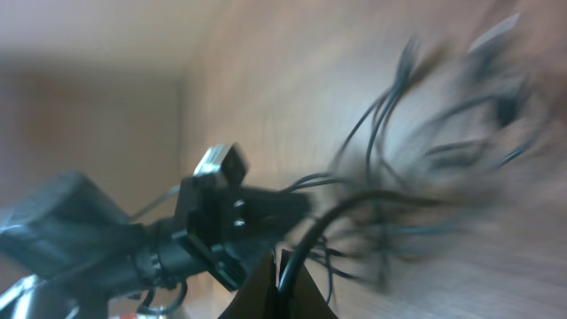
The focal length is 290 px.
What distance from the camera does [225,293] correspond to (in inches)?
24.59

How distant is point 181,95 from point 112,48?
285mm

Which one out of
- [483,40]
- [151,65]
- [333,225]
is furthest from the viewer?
[151,65]

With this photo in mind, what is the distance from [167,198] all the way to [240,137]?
0.525m

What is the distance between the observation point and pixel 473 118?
21.1 centimetres

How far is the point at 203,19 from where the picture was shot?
2.206 ft

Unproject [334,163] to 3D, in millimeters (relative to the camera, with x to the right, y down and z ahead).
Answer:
(63, 6, 338)

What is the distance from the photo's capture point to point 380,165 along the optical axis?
0.925 ft

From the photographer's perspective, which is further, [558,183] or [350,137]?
[350,137]

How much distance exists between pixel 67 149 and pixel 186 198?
81.7cm

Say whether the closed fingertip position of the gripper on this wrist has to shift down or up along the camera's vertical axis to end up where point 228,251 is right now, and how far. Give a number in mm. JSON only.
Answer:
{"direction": "down", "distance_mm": 41}

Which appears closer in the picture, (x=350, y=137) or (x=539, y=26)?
(x=539, y=26)

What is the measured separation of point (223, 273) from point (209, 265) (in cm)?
1.6

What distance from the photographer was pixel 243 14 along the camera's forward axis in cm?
57.2

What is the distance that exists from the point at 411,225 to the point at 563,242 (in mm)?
99

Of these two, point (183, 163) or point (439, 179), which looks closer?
point (439, 179)

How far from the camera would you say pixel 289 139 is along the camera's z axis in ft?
1.382

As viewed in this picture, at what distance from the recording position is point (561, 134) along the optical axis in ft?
0.559

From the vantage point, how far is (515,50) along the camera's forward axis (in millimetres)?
190

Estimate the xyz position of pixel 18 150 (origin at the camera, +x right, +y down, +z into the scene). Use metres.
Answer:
(-0.724, -0.023, 0.784)

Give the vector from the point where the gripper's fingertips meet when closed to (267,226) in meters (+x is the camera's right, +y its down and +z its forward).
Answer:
(-0.011, 0.023, 0.150)

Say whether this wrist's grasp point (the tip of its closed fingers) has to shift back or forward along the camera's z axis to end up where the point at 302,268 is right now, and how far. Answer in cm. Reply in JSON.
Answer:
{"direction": "back", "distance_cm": 1.7}

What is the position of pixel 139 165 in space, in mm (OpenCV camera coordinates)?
(-462, 22, 936)

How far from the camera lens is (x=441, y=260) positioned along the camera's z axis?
0.229 metres

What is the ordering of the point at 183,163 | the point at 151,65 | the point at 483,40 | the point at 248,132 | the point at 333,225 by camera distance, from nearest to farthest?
the point at 483,40
the point at 333,225
the point at 248,132
the point at 151,65
the point at 183,163

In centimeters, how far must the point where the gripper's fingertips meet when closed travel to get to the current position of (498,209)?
18.2

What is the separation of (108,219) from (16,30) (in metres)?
0.727
